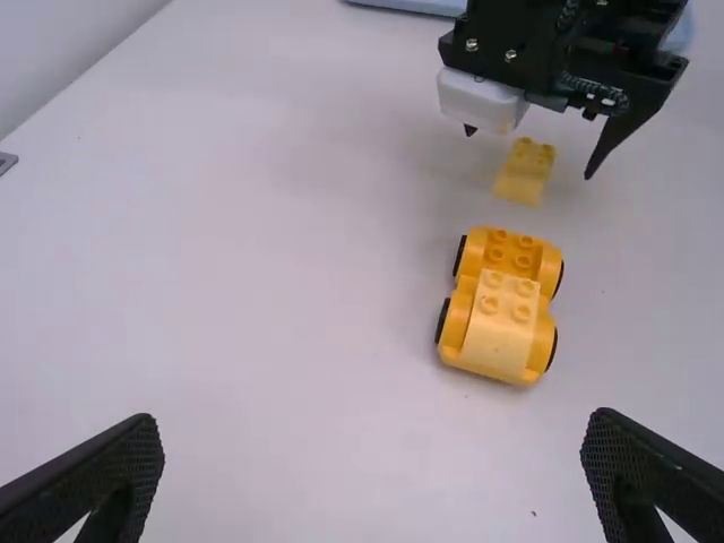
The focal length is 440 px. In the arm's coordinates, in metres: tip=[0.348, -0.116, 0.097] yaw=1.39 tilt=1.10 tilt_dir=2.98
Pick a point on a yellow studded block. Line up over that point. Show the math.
Yellow studded block: at (524, 175)
Going straight down, the gripper lands at: (390, 526)
Error right in the image ≈ 0.101 m
Error up in the image ≈ 0.213 m
Image right, in the arm's axes = (cos(yaw), sin(yaw)) = (cos(1.39), sin(1.39)) = (0.180, 0.984)
Image up, in the arm's axes = (-sin(yaw), cos(yaw)) = (-0.984, 0.180)
Move = error right × image right + error up × image up = 0.101 × (0.180, 0.984) + 0.213 × (-0.984, 0.180) = (-0.191, 0.138) m
Goal = tip + move = (0.348, -0.116) + (-0.191, 0.138) = (0.157, 0.022) m
Distance to move = √((-0.191)² + 0.138²) = 0.236 m
Lined up before moving (within 0.02 m)? 0.236 ≥ 0.02, so no
